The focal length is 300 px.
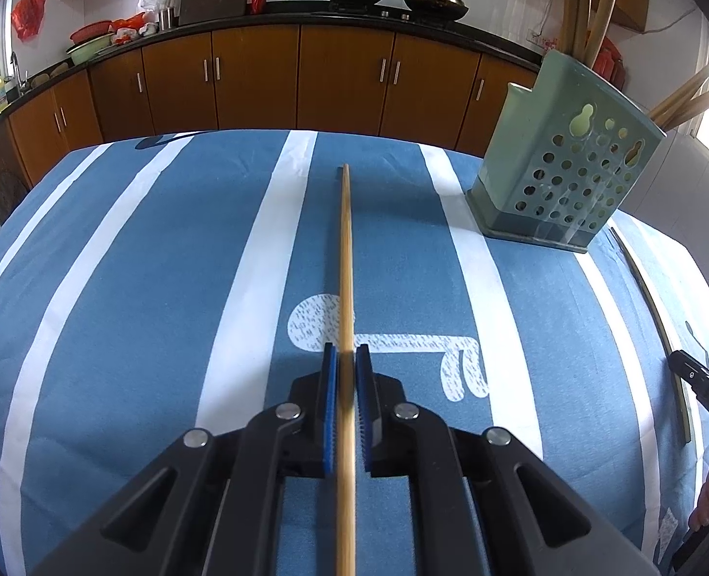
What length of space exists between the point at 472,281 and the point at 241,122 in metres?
1.36

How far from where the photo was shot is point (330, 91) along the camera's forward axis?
1060 mm

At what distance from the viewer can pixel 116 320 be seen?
12.2 cm

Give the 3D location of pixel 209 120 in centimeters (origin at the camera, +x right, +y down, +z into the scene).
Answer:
(-67.4, -78.0, 111.3)

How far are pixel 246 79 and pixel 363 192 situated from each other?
47.67 inches

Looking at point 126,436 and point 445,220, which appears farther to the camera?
point 445,220

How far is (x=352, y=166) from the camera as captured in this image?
23.6 centimetres

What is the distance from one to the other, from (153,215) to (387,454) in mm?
209

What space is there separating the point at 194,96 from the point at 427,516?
59.49 inches

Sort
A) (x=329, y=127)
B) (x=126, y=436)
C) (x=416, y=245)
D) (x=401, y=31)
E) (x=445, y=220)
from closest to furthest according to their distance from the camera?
(x=126, y=436), (x=416, y=245), (x=445, y=220), (x=401, y=31), (x=329, y=127)

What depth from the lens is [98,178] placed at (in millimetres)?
198

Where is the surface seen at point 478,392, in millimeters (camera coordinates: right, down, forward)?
(60, 50, 128)

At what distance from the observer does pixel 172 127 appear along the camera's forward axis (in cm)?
110.2

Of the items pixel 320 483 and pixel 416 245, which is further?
pixel 416 245

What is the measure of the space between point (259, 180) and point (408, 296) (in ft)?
0.47

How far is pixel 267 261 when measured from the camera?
16.2 cm

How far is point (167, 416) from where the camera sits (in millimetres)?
101

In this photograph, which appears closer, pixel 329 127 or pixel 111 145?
pixel 111 145

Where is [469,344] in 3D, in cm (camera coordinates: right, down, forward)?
(6.0, 2.9, 14.5)

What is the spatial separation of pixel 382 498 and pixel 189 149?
12.17 inches

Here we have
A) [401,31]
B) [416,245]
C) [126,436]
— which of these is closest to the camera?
[126,436]

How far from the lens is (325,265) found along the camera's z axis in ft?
0.54

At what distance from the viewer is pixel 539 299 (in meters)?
0.17
